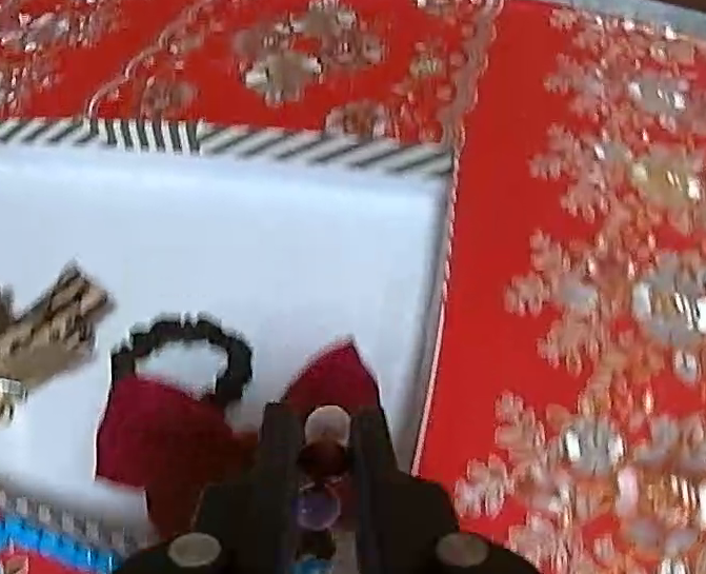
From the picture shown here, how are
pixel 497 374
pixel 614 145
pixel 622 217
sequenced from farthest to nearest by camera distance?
pixel 614 145
pixel 622 217
pixel 497 374

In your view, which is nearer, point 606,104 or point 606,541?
point 606,541

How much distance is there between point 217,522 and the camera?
0.085m

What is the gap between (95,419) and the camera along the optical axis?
0.264 metres

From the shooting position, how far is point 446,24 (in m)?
0.495

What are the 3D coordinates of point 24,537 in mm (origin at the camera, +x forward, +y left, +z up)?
(221, 130, -102)

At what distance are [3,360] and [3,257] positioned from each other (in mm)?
96

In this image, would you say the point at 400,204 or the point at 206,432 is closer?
the point at 206,432

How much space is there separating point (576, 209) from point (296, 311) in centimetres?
16.7

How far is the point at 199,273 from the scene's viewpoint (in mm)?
319

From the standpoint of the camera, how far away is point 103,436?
224 millimetres

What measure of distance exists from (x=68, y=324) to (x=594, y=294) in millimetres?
252

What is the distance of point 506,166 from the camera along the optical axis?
1.216 feet

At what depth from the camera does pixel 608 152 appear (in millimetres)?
379

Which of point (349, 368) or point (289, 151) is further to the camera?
point (289, 151)

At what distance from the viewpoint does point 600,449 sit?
9.83 inches

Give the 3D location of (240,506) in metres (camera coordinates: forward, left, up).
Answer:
(0.088, 0.016, -0.032)

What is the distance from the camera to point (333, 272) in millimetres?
316

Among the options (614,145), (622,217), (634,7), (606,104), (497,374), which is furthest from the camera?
(634,7)

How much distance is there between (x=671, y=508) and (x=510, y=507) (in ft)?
0.226

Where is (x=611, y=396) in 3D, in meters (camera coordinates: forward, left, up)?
(0.266, -0.114, -0.049)

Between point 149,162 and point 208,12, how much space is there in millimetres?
241

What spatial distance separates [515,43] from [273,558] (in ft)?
1.559
